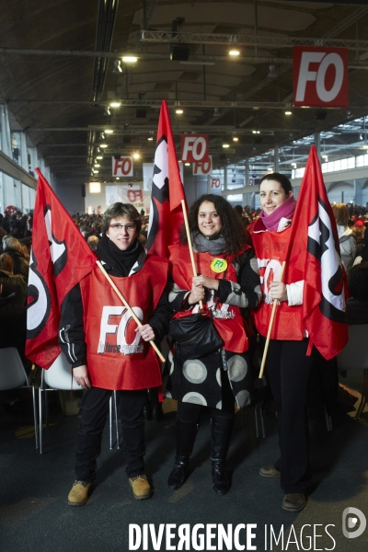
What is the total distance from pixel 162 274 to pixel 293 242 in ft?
2.34

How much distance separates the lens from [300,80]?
8.47 meters

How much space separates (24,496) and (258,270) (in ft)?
5.87

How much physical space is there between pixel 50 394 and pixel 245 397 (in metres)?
2.18

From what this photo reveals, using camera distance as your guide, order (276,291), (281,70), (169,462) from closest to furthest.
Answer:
(276,291), (169,462), (281,70)

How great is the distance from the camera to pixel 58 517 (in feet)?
9.23

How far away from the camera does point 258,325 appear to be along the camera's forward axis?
9.76 feet

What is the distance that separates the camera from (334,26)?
11.8 metres

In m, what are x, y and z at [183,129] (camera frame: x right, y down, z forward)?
(-0.02, -5.74, 21.52)

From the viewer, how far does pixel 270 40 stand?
10.7 metres

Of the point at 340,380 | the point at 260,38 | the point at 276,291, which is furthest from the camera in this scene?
the point at 260,38

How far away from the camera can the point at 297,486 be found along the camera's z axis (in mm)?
2873

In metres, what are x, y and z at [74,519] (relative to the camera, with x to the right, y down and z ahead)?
(-0.55, 1.24, 2.79)

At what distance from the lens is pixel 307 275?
2824 mm

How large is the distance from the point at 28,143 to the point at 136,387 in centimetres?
2372

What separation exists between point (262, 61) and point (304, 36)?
5.37ft

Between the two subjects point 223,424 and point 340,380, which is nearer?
point 223,424

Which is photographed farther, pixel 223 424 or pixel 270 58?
pixel 270 58

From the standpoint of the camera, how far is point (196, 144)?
17.2 m

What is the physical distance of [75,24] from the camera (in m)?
10.8

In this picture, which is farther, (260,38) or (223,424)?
(260,38)

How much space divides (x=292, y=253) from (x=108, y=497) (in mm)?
1649

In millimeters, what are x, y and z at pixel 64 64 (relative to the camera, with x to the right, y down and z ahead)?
(-2947, -5223, 13609)
